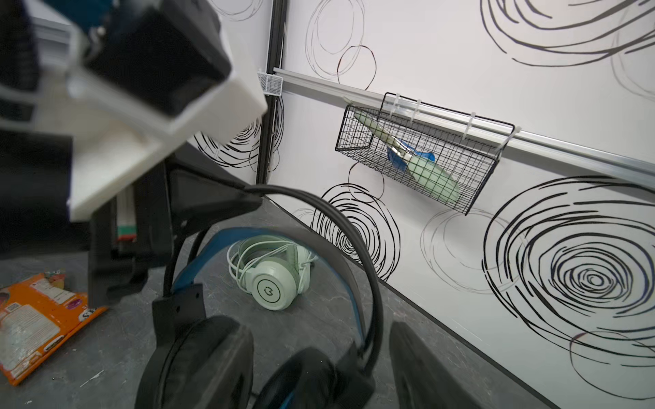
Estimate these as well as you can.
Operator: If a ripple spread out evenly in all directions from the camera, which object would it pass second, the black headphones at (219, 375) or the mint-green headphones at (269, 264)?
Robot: the mint-green headphones
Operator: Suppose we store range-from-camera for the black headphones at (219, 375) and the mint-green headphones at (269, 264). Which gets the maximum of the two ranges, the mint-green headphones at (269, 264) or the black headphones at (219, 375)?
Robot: the mint-green headphones
